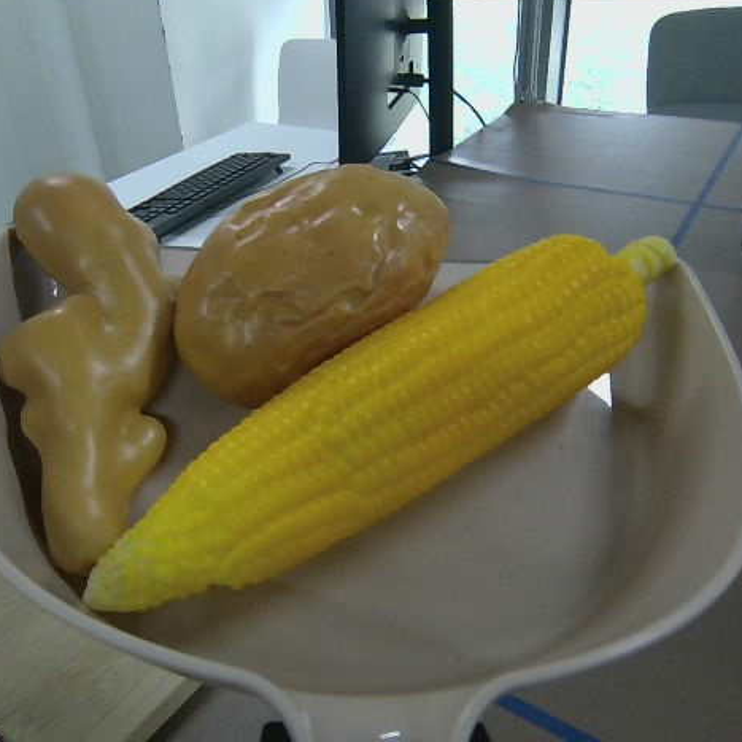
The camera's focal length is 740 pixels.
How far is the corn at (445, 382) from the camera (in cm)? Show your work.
Actual span: about 17.5 cm
Edge pixels: (91, 606), (666, 243)
Apparent span = sqrt((666 - 91)^2 + (606 - 243)^2) = 680 px
Depth = focal length * actual span / apparent span = 740 * 17.5 / 680 = 19.0 cm
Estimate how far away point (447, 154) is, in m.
1.21
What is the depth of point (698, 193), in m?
1.01
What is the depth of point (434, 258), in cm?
20.0
